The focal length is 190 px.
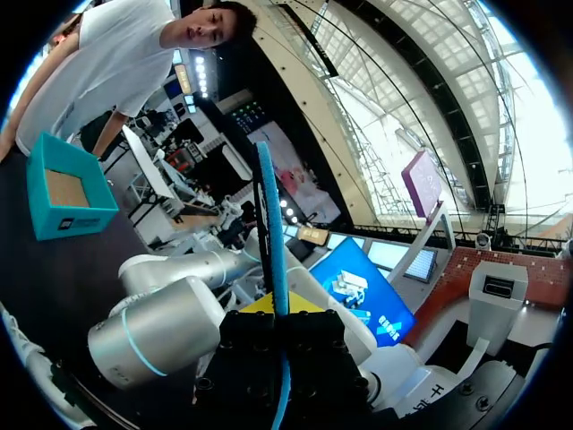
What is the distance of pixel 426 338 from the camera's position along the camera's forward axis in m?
1.30

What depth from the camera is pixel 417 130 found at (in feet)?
13.14

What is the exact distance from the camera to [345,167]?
619.9cm

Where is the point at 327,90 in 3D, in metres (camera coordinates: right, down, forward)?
(1.452, -4.439, 5.284)

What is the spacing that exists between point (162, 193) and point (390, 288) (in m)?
2.42

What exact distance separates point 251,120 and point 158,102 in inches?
140.62

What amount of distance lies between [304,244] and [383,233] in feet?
8.25

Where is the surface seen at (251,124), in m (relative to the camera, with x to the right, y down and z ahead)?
(-1.275, -3.571, 6.457)

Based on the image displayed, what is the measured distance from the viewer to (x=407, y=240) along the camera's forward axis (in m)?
3.89

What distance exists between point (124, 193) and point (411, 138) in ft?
22.66

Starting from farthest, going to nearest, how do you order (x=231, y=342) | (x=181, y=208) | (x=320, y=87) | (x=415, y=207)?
(x=320, y=87), (x=181, y=208), (x=415, y=207), (x=231, y=342)

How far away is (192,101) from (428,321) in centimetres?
919.4

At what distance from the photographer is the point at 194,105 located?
19.697 ft

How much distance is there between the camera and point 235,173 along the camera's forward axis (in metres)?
6.32

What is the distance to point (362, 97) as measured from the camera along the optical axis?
4.85 meters

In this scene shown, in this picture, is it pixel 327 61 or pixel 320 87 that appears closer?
pixel 327 61

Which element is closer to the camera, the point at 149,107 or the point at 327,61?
the point at 149,107

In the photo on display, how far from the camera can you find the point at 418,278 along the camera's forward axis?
2.12 metres

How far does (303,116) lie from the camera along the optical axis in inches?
227.22

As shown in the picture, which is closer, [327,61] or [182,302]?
[182,302]

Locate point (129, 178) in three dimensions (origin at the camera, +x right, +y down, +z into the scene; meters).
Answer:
(-2.859, -0.750, 2.553)

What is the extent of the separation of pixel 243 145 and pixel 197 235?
18.038 feet

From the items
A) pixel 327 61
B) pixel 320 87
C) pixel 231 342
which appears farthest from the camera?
pixel 320 87
